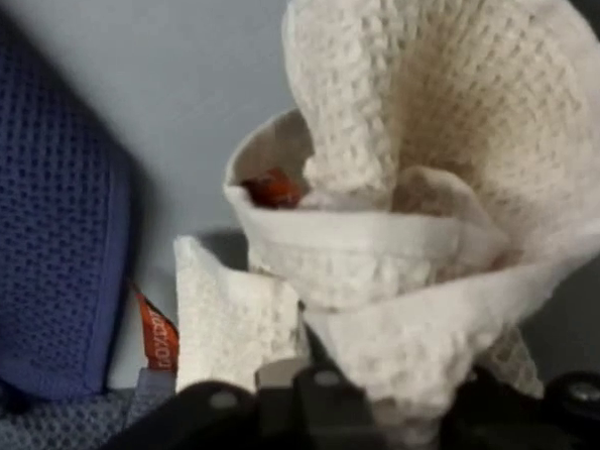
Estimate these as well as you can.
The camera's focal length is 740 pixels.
what is distance of the spot at (103,2) to the camera
Answer in centimetres.

about 23.4 centimeters

Of the cream waffle-weave cloth at (454,112) and the purple-blue cloth at (1,164), which sits deeper in the scene?

the purple-blue cloth

Would you say the spot at (180,133) lies more than 40 centimeters from where the camera is?

no

Not the pixel distance, the real one: how far is the purple-blue cloth at (1,164) from the orange tag at (157,334), in centimetres?

about 8.8 centimeters

